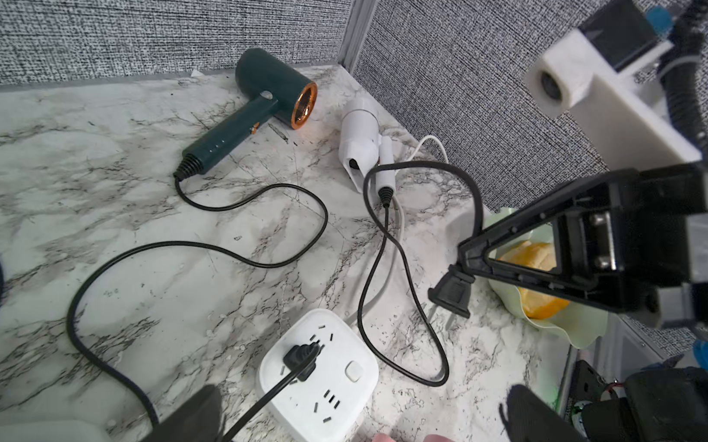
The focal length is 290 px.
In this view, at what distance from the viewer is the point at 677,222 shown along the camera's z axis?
0.116m

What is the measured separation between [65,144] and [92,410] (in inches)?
10.33

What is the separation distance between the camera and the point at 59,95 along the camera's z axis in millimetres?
353

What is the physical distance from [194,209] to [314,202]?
148 millimetres

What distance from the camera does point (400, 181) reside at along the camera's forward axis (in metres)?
0.516

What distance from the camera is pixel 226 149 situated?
37.8cm

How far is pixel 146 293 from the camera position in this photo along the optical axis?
0.268 m

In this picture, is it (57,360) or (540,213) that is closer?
(540,213)

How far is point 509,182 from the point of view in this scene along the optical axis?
598 mm

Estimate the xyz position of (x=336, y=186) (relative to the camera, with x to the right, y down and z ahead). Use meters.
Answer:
(-0.026, -0.047, 0.445)

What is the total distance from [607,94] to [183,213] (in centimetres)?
36.7

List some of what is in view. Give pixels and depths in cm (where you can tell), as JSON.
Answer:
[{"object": "seated plug", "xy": [300, 355], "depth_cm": 23.6}, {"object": "teal dryer", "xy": [267, 87], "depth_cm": 43.6}, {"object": "black two-prong plug", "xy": [450, 296]}, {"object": "white blow dryer", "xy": [360, 150], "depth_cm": 42.4}, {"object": "marble tabletop", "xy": [69, 127], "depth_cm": 33.4}, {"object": "white socket block", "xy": [294, 412], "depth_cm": 23.3}]

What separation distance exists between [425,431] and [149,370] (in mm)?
265

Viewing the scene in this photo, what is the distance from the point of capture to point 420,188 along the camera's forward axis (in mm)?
527

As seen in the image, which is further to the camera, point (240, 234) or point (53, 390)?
point (240, 234)

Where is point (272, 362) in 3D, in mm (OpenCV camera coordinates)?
(-71, 116, 248)

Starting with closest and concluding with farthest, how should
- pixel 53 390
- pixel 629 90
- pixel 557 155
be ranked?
pixel 629 90 → pixel 53 390 → pixel 557 155

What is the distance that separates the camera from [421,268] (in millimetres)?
419
